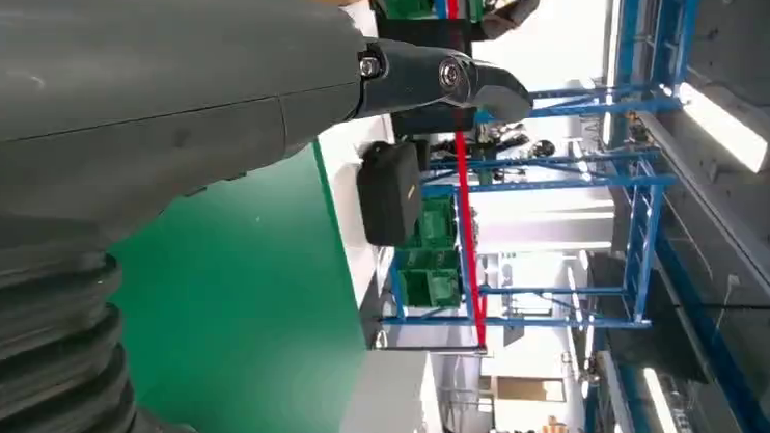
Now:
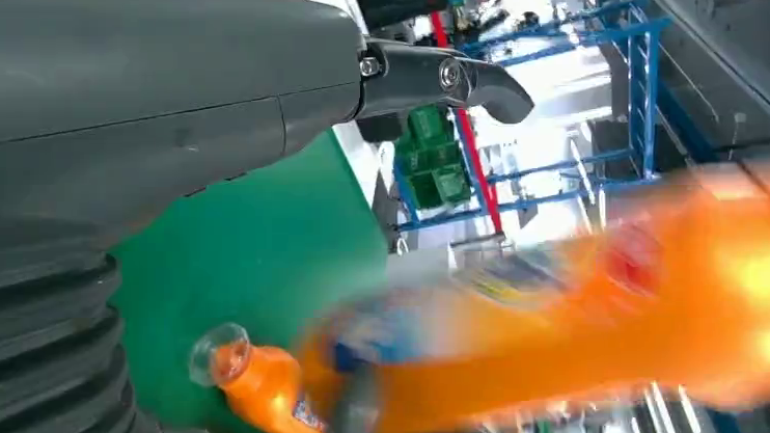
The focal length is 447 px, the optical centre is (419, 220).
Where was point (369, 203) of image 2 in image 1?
[358, 299]
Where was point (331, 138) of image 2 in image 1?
[336, 235]
